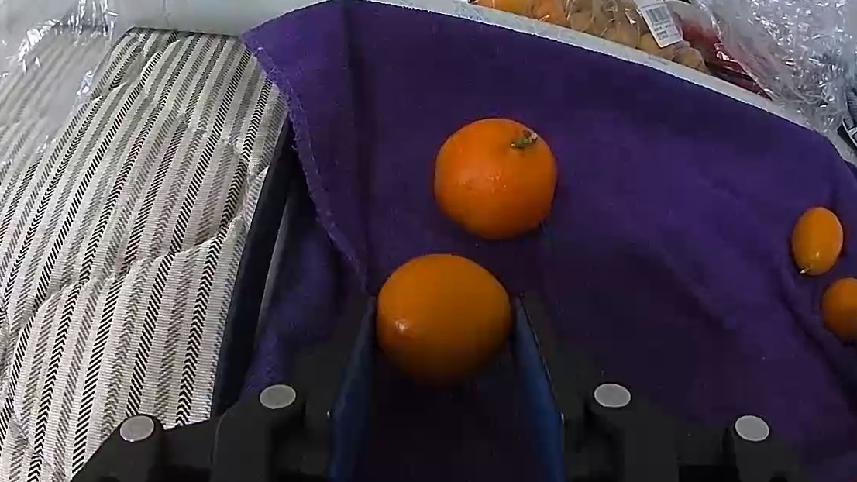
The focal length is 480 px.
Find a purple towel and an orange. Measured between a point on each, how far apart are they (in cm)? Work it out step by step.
Purple towel: at (644, 143), depth ≈ 22.7 cm
Orange: at (444, 318), depth ≈ 10.3 cm
Offset in the image plane ≈ 11.4 cm
Depth offset = 22.7 − 10.3 = 12.4 cm
Total distance = √(offset in the image plane² + depth offset²) = √(11.4² + 12.4²) = 16.8 cm
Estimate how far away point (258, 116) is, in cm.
19.3
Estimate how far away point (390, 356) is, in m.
0.105
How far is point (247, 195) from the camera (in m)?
0.165
